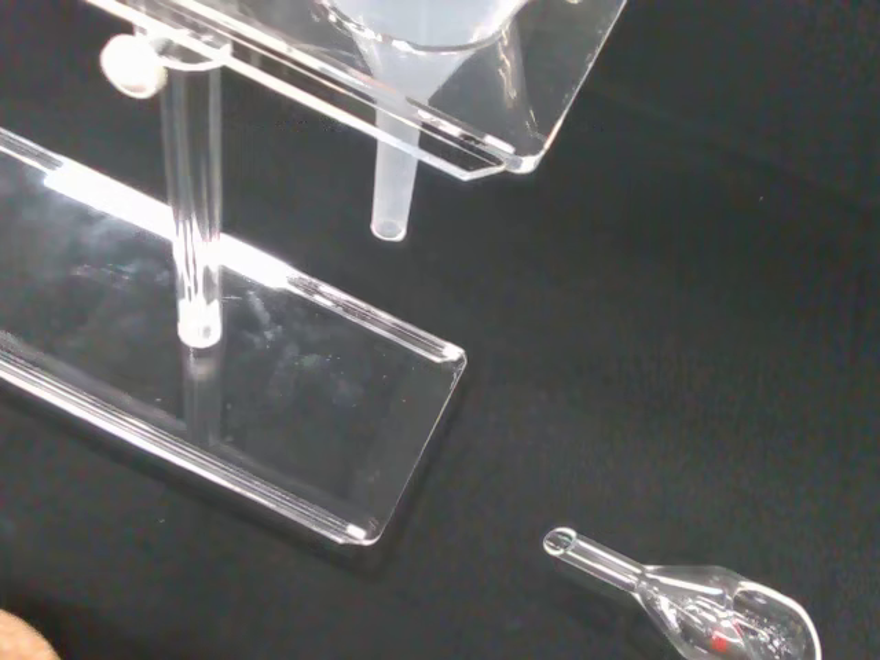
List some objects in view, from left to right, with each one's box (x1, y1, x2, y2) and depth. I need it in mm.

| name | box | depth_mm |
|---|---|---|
| clear acrylic stand | [0, 0, 624, 544] | 340 |
| white ball | [100, 34, 168, 99] | 199 |
| translucent plastic funnel | [543, 528, 821, 660] | 315 |

